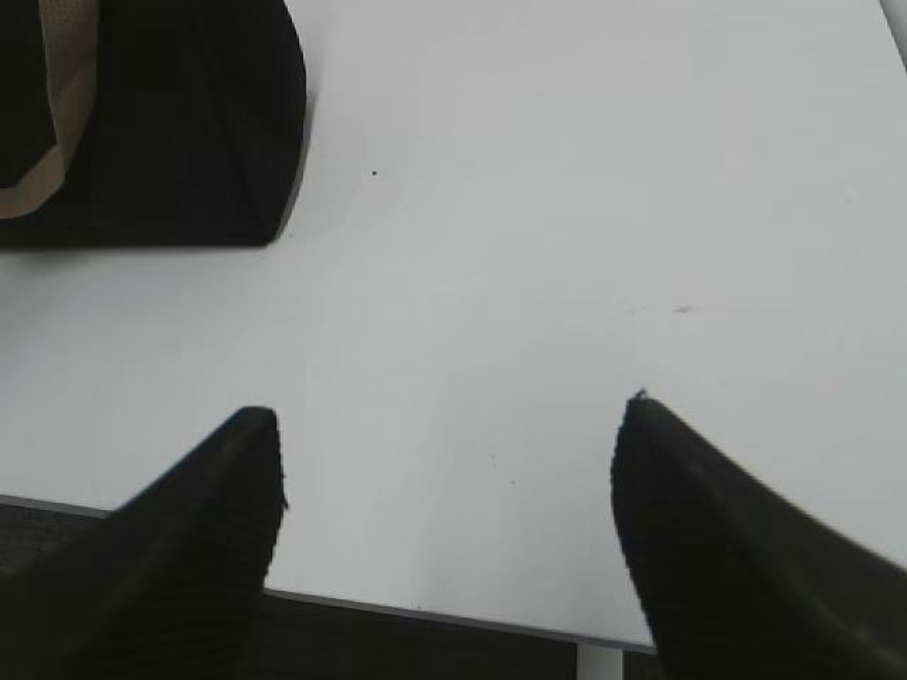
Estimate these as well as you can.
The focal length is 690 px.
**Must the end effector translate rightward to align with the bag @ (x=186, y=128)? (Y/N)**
N

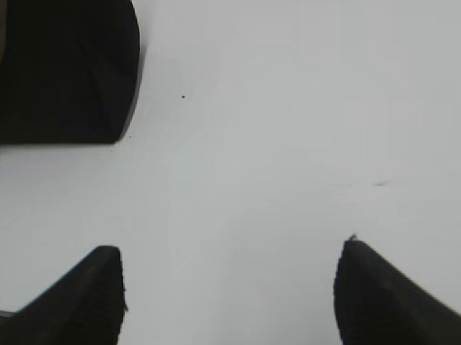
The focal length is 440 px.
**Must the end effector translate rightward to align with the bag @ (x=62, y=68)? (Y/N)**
N

